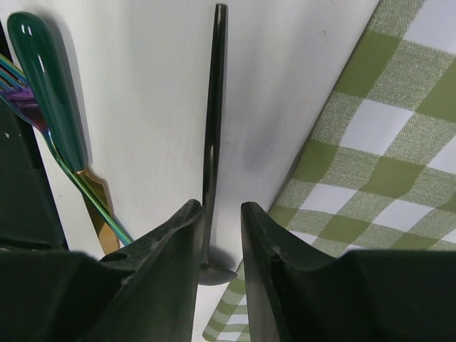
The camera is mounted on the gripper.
(1) If I want to set a napkin beside the green-handled cutlery at (x=45, y=85) on the side facing the black spoon at (x=214, y=107), which side of the green-handled cutlery at (x=45, y=85) is that in the image, left or right? Answer in JSON.
Solution: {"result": "right"}
(2) If the green-handled cutlery at (x=45, y=85) were moved across to the opposite side of the gripper, which way would it go in the image, left or right? Answer in JSON.
Solution: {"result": "right"}
